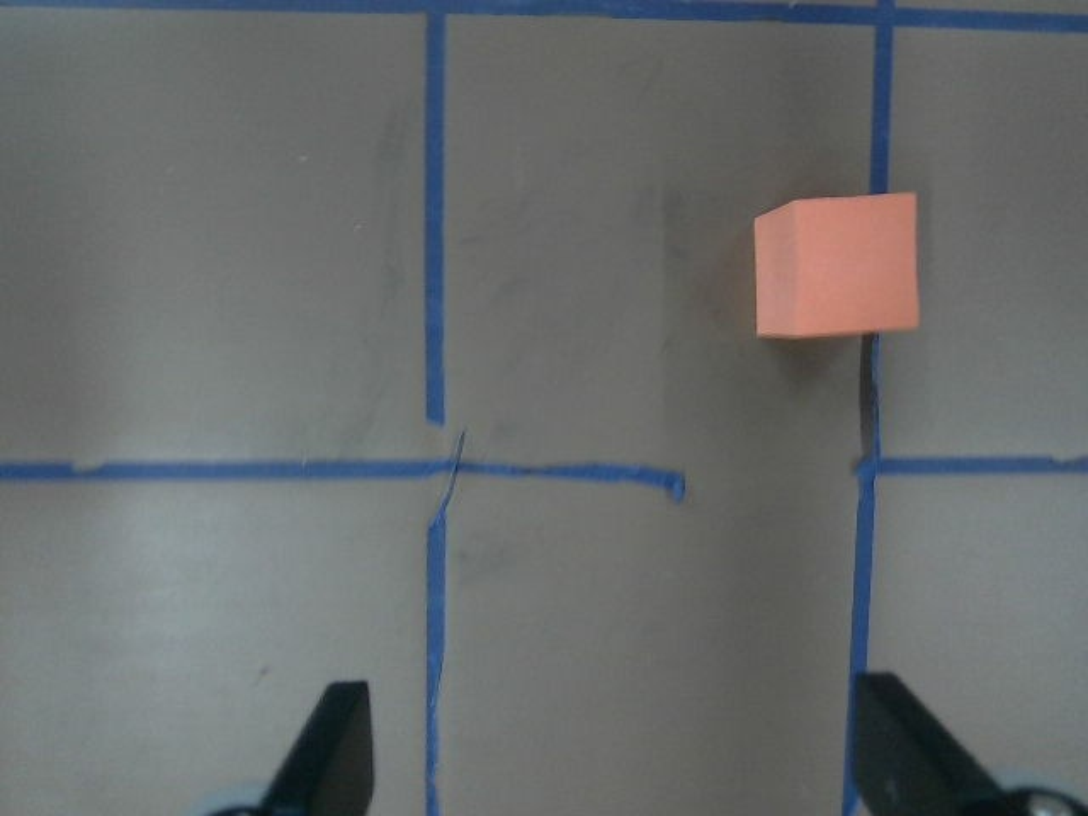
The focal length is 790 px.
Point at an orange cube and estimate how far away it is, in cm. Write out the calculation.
Location: (837, 259)
Opposite edges: (757, 268), (915, 263)
Apparent size = √((915 − 757)² + (268 − 263)²) = 158 px
Actual size ≈ 7.6 cm
Depth = focal length × actual size ÷ apparent size = 790 × 7.6 ÷ 158 = 38.0 cm
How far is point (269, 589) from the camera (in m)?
0.43
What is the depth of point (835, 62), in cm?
41.4
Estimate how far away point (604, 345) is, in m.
0.42
